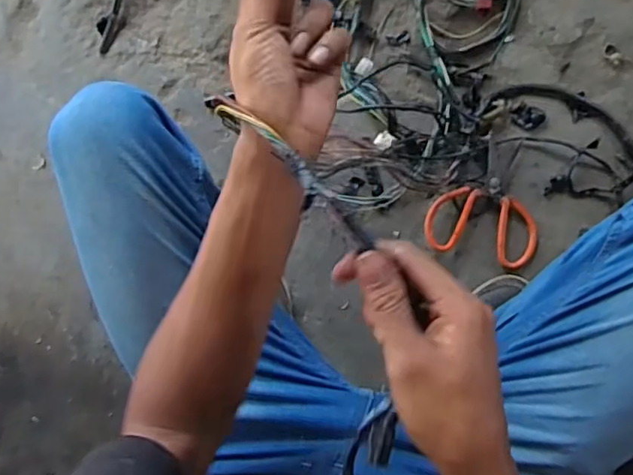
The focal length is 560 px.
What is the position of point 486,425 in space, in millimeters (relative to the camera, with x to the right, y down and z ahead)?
(92, 102, 305)

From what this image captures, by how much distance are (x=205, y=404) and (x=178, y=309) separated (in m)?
0.07

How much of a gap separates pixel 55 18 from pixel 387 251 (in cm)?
80.6

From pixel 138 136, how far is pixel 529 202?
0.53 meters

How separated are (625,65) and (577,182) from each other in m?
0.17

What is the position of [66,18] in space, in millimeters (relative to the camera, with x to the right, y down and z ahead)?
(-395, -346, 892)

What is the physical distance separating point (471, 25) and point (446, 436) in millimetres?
660

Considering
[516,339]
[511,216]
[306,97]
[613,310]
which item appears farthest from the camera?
[511,216]

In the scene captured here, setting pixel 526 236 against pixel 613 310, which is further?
pixel 526 236

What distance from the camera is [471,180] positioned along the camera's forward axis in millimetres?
772

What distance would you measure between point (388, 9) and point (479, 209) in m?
0.32

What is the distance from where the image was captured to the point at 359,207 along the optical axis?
2.634 feet

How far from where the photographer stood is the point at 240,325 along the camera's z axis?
1.375ft

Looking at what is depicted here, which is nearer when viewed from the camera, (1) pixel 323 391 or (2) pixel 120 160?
(2) pixel 120 160

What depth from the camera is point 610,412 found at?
1.500ft

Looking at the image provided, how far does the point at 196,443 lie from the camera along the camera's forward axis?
0.44 metres

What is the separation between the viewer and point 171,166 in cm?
50.0

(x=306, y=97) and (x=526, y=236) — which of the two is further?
(x=526, y=236)

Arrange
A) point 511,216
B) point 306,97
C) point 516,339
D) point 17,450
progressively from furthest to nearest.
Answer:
point 17,450 > point 511,216 > point 516,339 > point 306,97

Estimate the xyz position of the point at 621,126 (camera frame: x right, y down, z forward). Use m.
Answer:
(0.404, -0.147, 0.748)

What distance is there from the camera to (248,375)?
0.45 meters

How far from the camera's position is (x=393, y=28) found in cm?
81.6

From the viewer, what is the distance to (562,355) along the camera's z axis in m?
0.47
